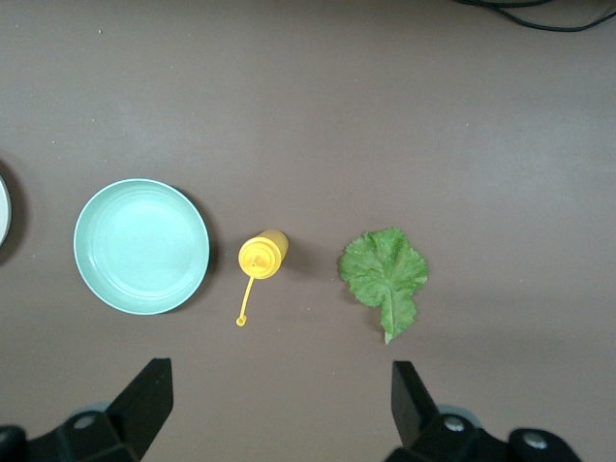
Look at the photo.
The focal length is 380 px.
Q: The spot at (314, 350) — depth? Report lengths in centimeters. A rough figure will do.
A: ~57 centimetres
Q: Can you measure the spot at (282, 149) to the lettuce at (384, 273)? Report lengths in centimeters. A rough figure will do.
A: ~23 centimetres
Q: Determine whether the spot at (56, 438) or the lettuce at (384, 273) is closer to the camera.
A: the spot at (56, 438)
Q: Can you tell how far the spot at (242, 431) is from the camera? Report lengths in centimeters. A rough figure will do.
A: ~59 centimetres
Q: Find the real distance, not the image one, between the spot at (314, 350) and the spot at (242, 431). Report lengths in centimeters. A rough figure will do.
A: ~18 centimetres
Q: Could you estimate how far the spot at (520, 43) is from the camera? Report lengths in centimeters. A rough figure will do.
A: ~52 centimetres
